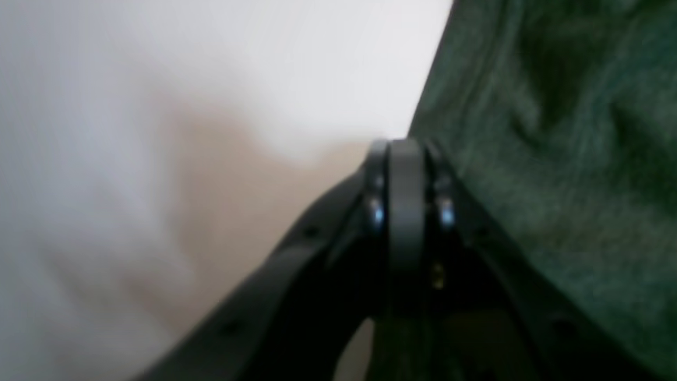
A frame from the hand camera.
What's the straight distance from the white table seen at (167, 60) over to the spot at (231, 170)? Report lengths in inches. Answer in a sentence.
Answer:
It's about 2.4 in.
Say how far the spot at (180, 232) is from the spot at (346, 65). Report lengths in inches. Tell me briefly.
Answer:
4.3 in or so.
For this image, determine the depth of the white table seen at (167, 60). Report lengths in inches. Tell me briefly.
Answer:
Depth: 8.0 in.
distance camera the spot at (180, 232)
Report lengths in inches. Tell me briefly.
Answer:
8.1 in or so.
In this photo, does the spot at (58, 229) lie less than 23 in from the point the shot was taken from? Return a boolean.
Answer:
true
